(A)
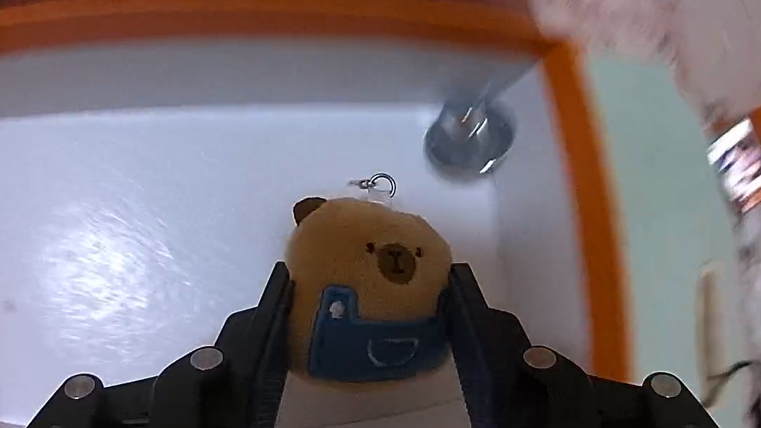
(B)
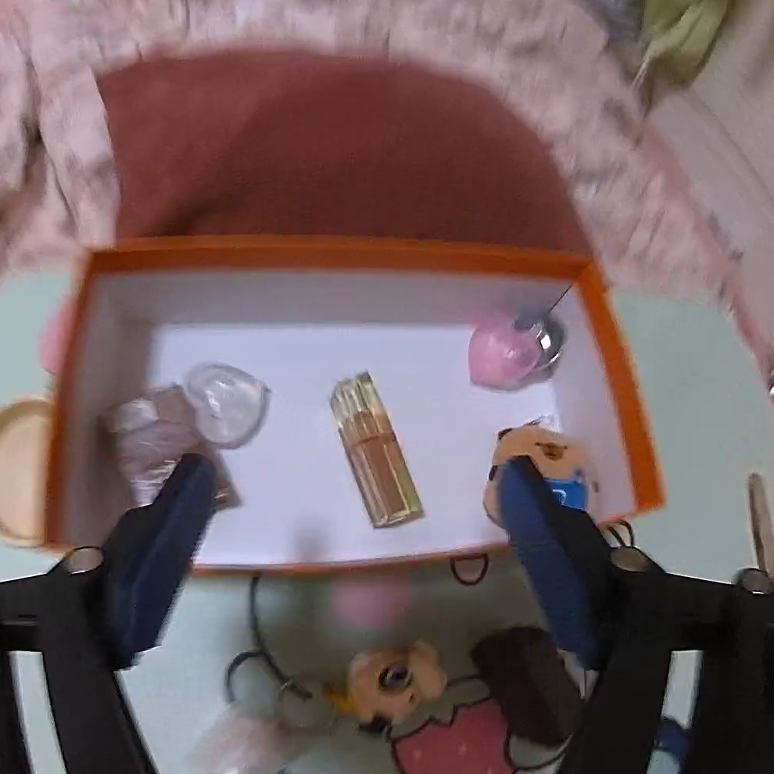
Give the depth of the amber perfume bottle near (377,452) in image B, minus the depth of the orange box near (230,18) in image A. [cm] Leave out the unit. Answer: 11.1
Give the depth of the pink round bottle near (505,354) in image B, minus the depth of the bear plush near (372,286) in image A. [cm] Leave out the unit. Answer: 13.9
